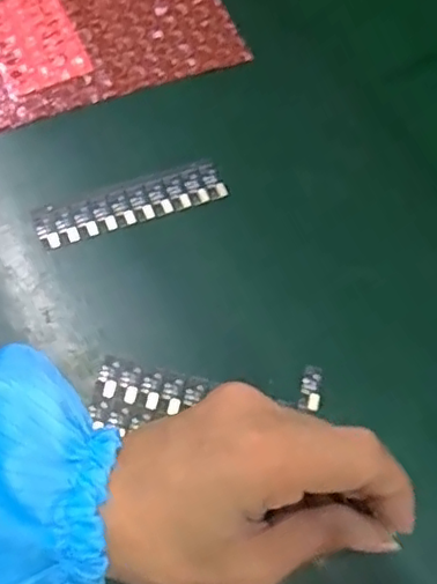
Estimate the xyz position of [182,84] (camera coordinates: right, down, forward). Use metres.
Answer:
(-0.022, -0.118, 0.392)

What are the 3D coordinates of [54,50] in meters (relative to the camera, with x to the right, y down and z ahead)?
(-0.093, -0.137, 0.383)

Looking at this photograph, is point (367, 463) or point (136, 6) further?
point (136, 6)

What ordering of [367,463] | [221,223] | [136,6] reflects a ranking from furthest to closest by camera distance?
[136,6]
[221,223]
[367,463]

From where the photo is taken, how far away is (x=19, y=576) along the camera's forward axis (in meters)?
0.224

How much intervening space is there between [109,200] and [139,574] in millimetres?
186

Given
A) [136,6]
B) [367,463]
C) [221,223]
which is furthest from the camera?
[136,6]

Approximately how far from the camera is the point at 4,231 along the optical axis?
33.6cm

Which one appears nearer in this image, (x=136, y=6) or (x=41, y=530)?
(x=41, y=530)

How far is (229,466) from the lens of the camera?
22.2 centimetres

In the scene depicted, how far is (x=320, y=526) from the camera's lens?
0.256 meters

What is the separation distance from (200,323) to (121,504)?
0.119 metres

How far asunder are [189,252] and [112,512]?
0.491 feet

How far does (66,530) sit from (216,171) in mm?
204

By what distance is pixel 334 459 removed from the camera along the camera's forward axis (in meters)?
0.224

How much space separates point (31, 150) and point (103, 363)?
12.6 centimetres

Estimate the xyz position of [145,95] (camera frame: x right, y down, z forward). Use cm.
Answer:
(-4.2, -11.0, 38.5)

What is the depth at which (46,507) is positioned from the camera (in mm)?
236

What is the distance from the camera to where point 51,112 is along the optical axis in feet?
1.217

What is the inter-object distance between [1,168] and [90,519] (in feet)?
0.650

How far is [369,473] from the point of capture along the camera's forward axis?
0.228 metres

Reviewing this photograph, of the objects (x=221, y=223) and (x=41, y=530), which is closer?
(x=41, y=530)

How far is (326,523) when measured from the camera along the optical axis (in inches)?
10.14
